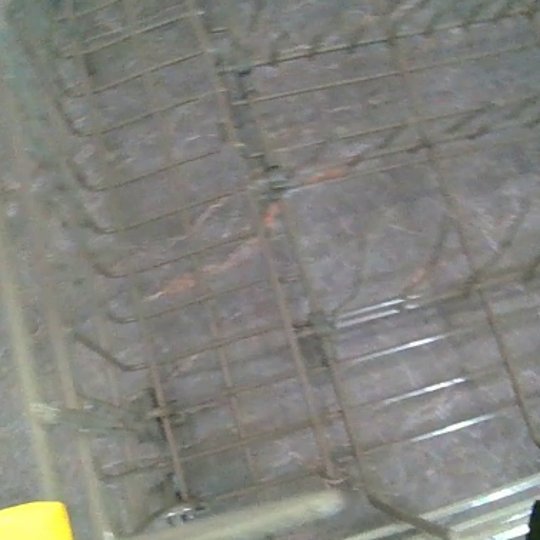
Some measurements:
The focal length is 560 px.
Operator: Relative to the dish rack at (x=373, y=260), is the camera's pointing error a rightward one?
Robot: no
Operator: If a grasp were aimed at the exact centre of this view, on which side of the gripper would the dish rack at (x=373, y=260) be, left or right?
Robot: right
